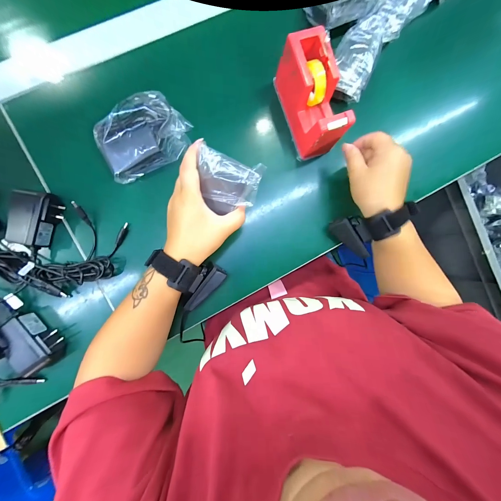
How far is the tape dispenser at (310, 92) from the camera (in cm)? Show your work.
Opposite edges: (290, 33), (330, 150)
True size ≈ 16.8 cm
Size in pixels = √((330 - 290)² + (150 - 33)²) = 124 px
Focal length ≈ 220 px
Depth = focal length × true size / size in pixels = 220 × 16.8 / 124 = 29.8 cm
